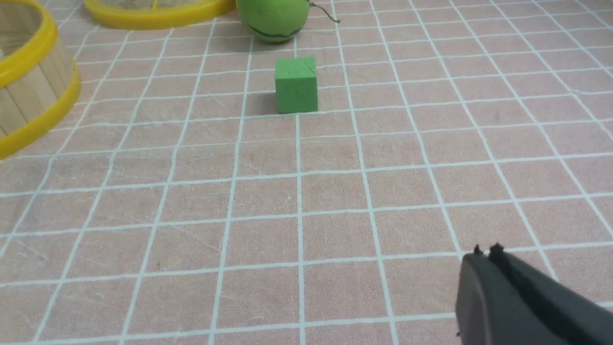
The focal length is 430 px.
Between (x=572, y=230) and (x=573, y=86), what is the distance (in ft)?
0.573

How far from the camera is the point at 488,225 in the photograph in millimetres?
279

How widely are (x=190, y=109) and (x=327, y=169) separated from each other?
15.3cm

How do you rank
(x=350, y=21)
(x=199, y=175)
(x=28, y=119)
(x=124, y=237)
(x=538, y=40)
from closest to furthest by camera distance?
(x=124, y=237) → (x=199, y=175) → (x=28, y=119) → (x=538, y=40) → (x=350, y=21)

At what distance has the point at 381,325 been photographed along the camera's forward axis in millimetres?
233

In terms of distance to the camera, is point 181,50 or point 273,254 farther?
point 181,50

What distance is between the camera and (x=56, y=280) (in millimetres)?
267

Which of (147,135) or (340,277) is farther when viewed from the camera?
(147,135)

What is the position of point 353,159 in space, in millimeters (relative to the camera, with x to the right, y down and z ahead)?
(29, -16, 332)

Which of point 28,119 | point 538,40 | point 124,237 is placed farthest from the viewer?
point 538,40

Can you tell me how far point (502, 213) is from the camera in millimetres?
286

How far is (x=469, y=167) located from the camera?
319 mm

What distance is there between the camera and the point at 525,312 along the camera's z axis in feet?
0.281

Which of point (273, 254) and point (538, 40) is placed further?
point (538, 40)

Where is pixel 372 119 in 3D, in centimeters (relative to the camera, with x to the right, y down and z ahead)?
(4.9, -5.2, 36.9)

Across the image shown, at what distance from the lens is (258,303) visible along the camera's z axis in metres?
0.247

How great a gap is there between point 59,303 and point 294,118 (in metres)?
0.219

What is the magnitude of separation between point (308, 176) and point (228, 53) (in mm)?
218

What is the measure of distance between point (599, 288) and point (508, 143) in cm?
13.0

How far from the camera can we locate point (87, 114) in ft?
1.305

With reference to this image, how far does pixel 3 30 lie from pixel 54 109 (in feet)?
0.479

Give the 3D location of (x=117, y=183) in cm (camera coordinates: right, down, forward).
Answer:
(-14.9, 0.2, 32.8)

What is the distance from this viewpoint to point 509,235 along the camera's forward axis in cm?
27.2
